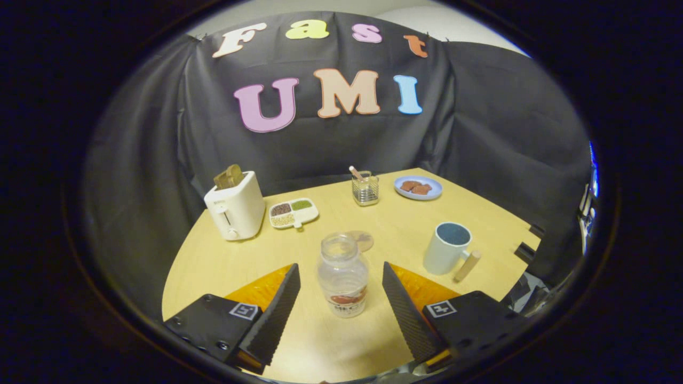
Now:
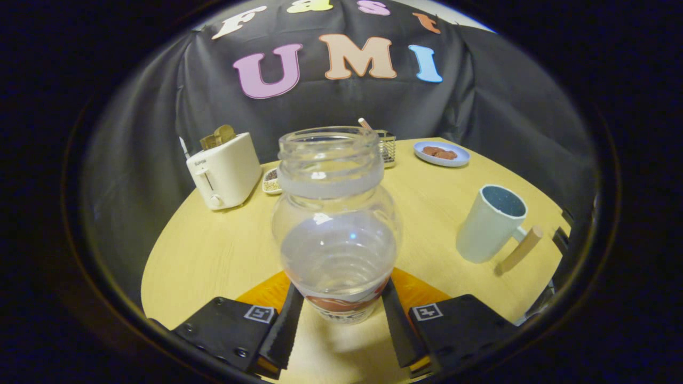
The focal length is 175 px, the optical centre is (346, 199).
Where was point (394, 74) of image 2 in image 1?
[377, 110]
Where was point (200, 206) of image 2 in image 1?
[213, 233]
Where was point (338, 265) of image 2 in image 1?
[354, 278]
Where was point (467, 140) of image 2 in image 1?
[443, 166]
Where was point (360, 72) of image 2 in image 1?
[348, 110]
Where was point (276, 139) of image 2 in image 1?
[273, 172]
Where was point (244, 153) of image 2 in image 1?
[253, 192]
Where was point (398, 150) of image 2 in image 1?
[381, 186]
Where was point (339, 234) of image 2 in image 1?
[354, 266]
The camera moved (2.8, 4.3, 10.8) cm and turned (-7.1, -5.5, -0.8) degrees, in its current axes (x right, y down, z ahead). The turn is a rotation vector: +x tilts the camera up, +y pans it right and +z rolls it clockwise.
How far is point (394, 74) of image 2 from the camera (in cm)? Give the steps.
In image 1: (377, 110)
Lens distortion: too large to triangulate
Estimated depth: about 57.2 cm
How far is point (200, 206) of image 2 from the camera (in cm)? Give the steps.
In image 1: (213, 233)
Lens distortion: too large to triangulate
Estimated depth: about 36.5 cm
